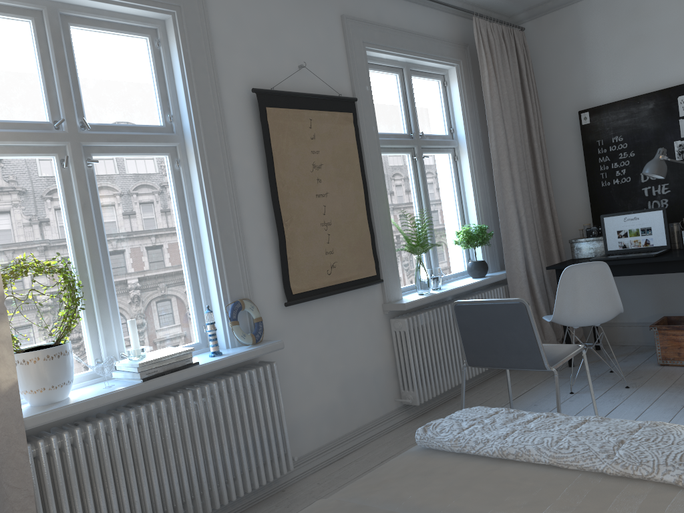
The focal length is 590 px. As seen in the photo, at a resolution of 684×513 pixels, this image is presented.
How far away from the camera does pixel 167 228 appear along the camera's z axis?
281cm

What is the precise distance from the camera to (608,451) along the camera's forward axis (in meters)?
1.39

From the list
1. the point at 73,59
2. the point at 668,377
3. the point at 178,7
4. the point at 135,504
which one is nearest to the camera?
the point at 135,504

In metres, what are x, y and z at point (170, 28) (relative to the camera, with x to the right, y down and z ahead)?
(-0.81, -1.13, 2.79)

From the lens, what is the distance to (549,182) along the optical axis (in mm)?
4877

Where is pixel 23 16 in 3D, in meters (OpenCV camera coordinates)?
(-1.29, -1.01, 2.39)

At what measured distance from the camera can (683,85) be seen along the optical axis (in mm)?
4203

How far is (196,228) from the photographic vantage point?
2.86m

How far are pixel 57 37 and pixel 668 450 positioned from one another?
8.56ft

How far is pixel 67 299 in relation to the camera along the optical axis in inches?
91.4

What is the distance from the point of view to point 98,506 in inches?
88.9

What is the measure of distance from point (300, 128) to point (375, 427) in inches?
70.1

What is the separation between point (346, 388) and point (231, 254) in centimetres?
108

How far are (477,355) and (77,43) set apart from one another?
7.76 feet

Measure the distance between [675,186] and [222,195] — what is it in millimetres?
3356

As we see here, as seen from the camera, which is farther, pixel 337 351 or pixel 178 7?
pixel 337 351

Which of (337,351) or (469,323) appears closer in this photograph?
(469,323)

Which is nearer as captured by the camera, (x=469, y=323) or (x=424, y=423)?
(x=469, y=323)

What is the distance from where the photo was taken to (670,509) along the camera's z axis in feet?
3.88

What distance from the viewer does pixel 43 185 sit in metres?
2.42

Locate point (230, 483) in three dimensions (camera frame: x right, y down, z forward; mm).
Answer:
(-496, 966, 2641)

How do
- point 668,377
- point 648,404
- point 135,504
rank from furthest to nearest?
1. point 668,377
2. point 648,404
3. point 135,504

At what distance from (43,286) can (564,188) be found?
4056 millimetres
